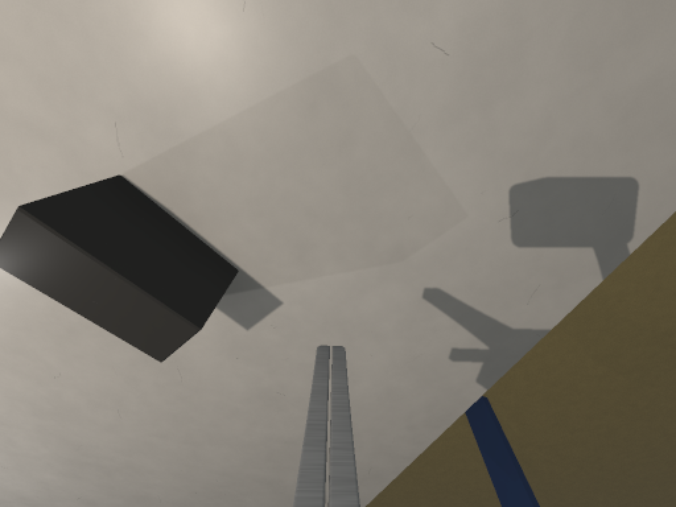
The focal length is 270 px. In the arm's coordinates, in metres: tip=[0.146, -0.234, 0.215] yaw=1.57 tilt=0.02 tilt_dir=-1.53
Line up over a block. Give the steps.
Block: pixel (118, 263)
Spot straight below the gripper: (337, 232)
Error right in the image ≈ -0.133 m
Error up in the image ≈ 0.004 m
Image right, in the arm's axes = (cos(yaw), sin(yaw)) = (cos(1.57), sin(1.57)) = (0.001, 1.000)
Image up, in the arm's axes = (-sin(yaw), cos(yaw)) = (-1.000, 0.001)
Move = error right × image right + error up × image up = -0.133 × (0.001, 1.000) + 0.004 × (-1.000, 0.001) = (-0.004, -0.133) m
Goal = tip + move = (0.146, -0.234) + (-0.004, -0.133) = (0.142, -0.367) m
Distance to move = √((-0.004)² + (-0.133)²) = 0.133 m
Lined up to begin with (within 0.02 m)? 0.133 ≥ 0.02, so no
